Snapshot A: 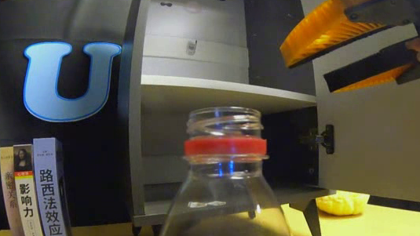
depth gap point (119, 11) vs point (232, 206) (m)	0.697
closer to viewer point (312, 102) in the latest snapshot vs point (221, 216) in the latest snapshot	point (221, 216) in the latest snapshot
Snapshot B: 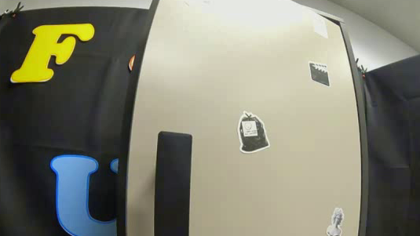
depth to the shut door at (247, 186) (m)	0.317
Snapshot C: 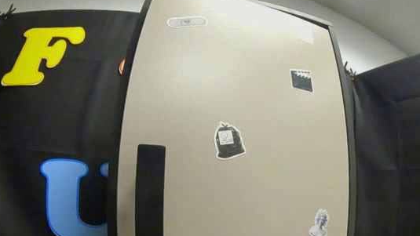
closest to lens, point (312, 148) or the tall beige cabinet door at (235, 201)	tall beige cabinet door at (235, 201)
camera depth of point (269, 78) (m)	0.389
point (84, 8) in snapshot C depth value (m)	0.988
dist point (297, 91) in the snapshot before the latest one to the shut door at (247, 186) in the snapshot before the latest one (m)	0.187
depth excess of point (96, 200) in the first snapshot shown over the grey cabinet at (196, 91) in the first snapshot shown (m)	0.254
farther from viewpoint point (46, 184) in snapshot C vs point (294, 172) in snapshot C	point (46, 184) in snapshot C
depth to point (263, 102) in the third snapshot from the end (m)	0.468
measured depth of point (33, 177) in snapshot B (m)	0.628
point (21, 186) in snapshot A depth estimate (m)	0.278
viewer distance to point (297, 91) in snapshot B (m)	0.378
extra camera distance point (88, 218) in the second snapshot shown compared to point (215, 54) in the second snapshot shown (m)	0.264
